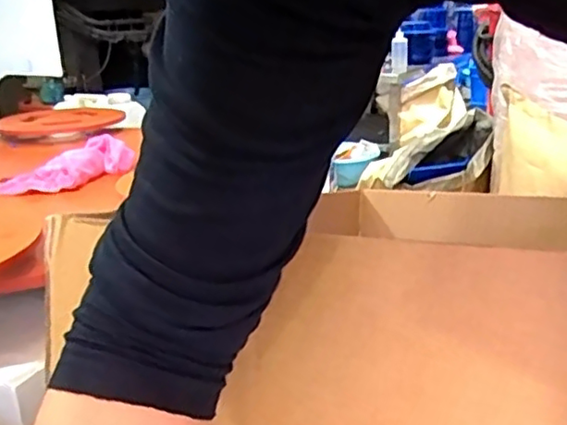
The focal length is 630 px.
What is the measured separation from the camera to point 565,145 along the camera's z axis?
1.356m

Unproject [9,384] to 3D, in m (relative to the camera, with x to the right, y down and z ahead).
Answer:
(-0.276, 0.174, 0.646)

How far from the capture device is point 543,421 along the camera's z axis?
28.3 centimetres

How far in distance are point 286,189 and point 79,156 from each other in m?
0.814

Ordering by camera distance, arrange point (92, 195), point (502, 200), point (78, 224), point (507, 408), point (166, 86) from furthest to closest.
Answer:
point (92, 195) > point (502, 200) > point (78, 224) > point (507, 408) > point (166, 86)

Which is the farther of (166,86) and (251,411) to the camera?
(251,411)

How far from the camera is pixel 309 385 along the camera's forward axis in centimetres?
34.5

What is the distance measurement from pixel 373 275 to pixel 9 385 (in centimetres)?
47.7

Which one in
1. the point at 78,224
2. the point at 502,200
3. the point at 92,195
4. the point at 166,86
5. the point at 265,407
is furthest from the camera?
the point at 92,195

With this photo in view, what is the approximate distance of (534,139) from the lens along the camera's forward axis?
1.409 meters

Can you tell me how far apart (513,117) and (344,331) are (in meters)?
1.259

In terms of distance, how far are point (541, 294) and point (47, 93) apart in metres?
2.467

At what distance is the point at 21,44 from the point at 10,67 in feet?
0.216

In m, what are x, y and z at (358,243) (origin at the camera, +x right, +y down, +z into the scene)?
(0.039, 0.016, 0.326)

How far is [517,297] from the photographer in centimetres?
29.0

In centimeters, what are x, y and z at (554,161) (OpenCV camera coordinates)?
(58.8, -11.1, 136.1)

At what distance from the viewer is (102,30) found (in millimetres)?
2445

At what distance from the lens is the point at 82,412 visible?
27.9 centimetres

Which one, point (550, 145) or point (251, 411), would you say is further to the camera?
point (550, 145)

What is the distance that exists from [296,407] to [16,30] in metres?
1.221

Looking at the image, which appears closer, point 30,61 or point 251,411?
point 251,411

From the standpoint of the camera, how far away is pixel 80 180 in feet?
3.206

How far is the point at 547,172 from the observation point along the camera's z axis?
1365 mm
